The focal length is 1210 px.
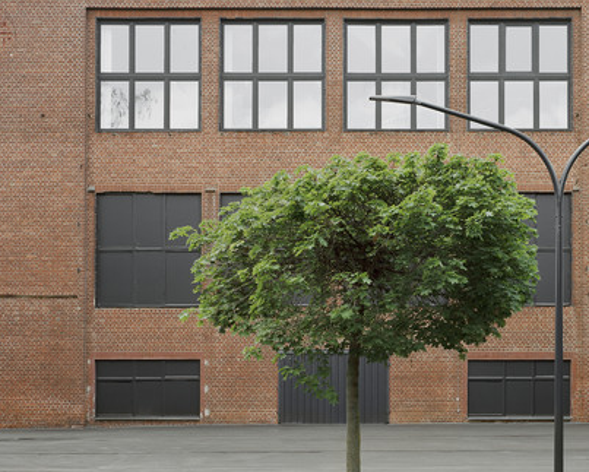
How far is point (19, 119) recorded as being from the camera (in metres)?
31.8

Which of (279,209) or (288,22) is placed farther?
(288,22)

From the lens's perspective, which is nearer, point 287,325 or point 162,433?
point 287,325

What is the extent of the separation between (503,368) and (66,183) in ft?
40.5

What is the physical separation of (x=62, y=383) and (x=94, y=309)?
2.04 m

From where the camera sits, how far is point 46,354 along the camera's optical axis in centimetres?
3170

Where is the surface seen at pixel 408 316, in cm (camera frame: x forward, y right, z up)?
(1198, 112, -79)

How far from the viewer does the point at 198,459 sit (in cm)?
2315

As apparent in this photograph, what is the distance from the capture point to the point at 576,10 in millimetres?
31537

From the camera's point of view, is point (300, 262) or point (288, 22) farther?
point (288, 22)

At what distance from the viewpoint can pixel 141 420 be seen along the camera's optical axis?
32.1 metres

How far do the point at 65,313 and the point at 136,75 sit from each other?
6473 mm

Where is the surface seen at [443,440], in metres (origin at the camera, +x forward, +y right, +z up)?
(26.71, 3.26, -4.46)

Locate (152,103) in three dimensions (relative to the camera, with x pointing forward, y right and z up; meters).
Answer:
(32.11, -3.74, 3.52)

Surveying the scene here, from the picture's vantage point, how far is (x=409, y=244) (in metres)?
11.6

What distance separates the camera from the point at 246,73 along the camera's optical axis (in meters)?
31.9

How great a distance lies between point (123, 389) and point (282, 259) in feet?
68.3

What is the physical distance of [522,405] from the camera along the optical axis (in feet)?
104

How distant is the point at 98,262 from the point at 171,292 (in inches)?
82.6

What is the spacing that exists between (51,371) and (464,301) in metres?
21.3

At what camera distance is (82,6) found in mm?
31870
